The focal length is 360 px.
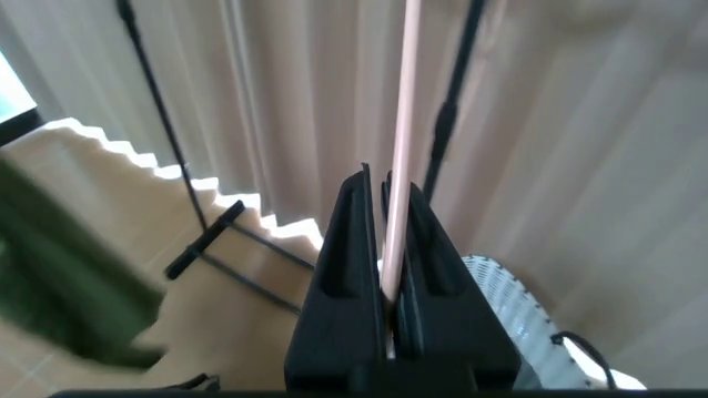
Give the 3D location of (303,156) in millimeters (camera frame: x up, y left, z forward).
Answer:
(125, 149, 1069)

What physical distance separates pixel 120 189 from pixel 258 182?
0.650 meters

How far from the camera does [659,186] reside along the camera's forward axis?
71.9 cm

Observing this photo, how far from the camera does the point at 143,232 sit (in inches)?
51.77

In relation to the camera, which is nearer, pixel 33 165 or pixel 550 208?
pixel 550 208

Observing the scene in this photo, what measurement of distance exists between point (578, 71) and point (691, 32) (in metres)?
0.145

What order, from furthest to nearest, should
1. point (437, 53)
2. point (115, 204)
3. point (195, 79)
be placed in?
point (115, 204) → point (195, 79) → point (437, 53)

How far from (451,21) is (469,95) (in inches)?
6.19

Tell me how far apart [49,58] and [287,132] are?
2.892 ft

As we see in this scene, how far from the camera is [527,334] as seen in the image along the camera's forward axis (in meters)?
0.732

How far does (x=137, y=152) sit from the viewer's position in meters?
1.475

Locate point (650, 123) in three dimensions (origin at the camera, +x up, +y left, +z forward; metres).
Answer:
(0.136, -0.534, 0.637)

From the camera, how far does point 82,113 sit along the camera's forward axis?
1357 mm

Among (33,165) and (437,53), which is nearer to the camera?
(437,53)

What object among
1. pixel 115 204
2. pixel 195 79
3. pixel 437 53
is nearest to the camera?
pixel 437 53

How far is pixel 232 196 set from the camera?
1.383 meters

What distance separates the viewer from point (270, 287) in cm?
116.0

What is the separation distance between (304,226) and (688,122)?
1048mm

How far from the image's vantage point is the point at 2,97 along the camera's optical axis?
157.3cm

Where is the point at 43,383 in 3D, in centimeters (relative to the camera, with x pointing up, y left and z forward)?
(-52.1, 87.6, 99.4)

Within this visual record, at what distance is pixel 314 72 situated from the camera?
82.6 centimetres

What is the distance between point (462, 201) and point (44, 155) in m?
1.791
